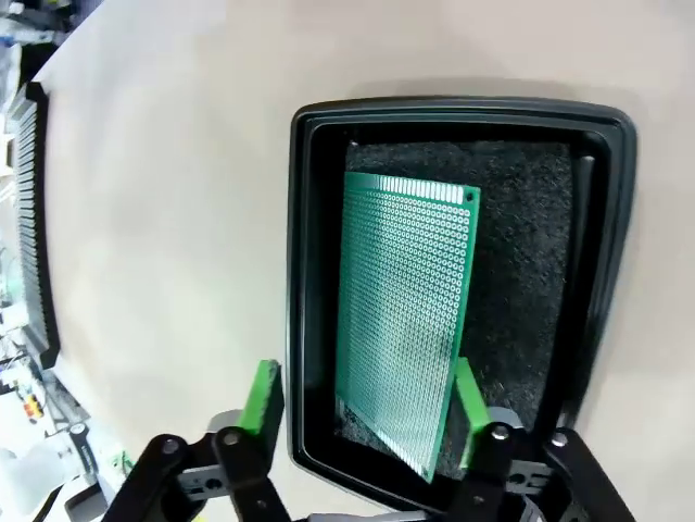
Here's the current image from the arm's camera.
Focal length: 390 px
For pixel (263, 165) versus pixel (436, 143), closer to the camera is pixel (436, 143).
Measured from the camera, pixel (338, 86) is 7.3 in away.
Pixel (263, 165) and pixel (338, 86) are 2.6 in apart.
Seen from the camera, pixel (113, 318) lies at a depth of 14.8 in.
The estimated depth of pixel (364, 175) from the camera is 6.8 in.
Pixel (128, 224) lies at roughly 12.7 in from the camera.
Pixel (130, 364) appears at a camera distance of 14.6 in.
